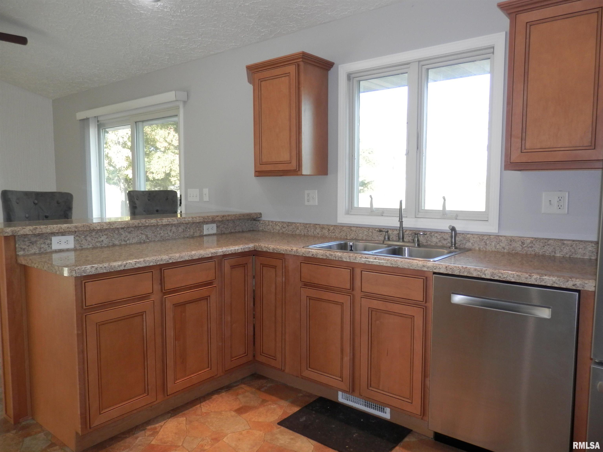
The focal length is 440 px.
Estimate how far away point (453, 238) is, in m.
2.539
